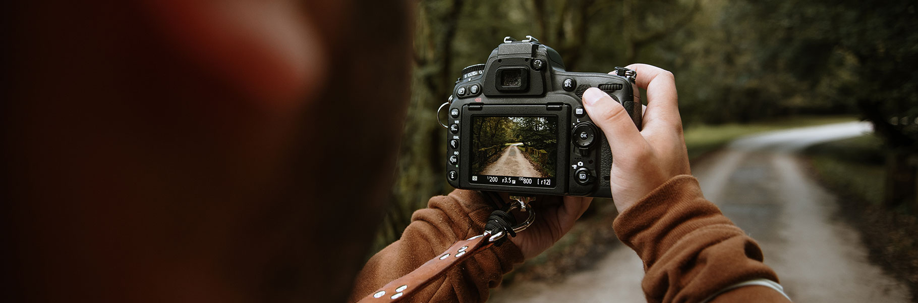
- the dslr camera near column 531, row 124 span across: 0.148m
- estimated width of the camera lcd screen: 0.064m
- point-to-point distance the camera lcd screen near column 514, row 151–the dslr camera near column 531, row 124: 0.024m
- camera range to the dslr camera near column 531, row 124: 0.461m
